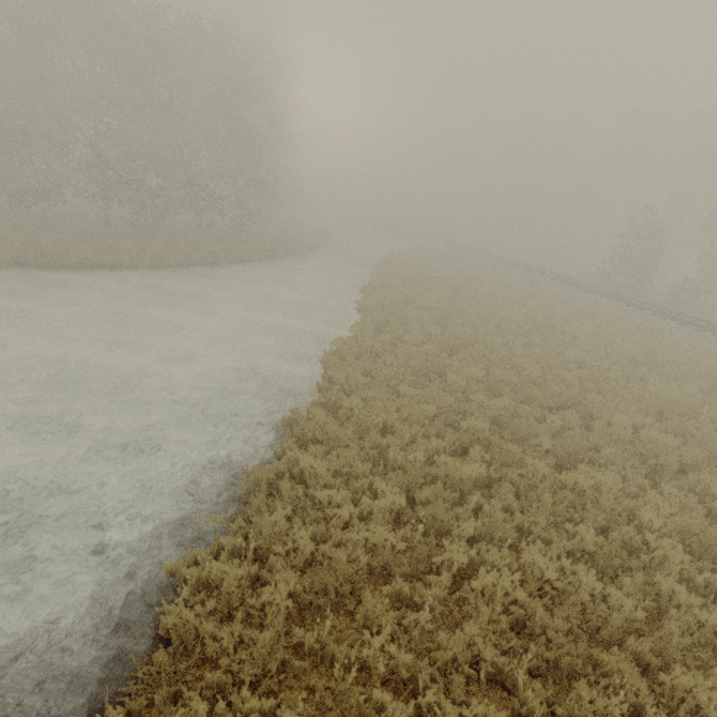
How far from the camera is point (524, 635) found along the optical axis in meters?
5.59

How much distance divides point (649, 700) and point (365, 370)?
9942 millimetres

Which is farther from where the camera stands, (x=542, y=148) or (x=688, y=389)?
(x=542, y=148)

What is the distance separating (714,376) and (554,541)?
12919mm

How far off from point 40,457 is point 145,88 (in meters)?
31.0

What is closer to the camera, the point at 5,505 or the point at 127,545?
the point at 127,545

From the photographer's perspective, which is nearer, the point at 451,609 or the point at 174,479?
the point at 451,609

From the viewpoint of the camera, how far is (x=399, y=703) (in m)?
4.31

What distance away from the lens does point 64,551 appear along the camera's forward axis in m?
6.35

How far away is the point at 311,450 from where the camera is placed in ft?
28.9

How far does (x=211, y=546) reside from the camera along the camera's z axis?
20.0ft

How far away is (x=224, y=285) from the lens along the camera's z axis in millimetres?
24080

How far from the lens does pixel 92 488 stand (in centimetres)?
779

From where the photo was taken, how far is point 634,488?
8.73 metres

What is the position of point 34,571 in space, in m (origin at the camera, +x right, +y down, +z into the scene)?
(-4.29, 2.84, 5.95)

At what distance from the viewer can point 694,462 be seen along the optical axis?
9873 mm

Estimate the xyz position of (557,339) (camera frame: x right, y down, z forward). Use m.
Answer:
(7.63, -0.65, 18.10)

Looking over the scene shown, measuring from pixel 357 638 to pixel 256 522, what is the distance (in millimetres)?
2216

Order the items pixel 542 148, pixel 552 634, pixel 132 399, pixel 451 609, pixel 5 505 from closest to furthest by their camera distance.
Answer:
pixel 552 634 < pixel 451 609 < pixel 5 505 < pixel 132 399 < pixel 542 148

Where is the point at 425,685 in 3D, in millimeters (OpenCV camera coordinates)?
(709, 3460, 4643)

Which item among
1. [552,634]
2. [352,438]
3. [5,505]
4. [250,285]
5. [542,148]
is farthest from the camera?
[542,148]
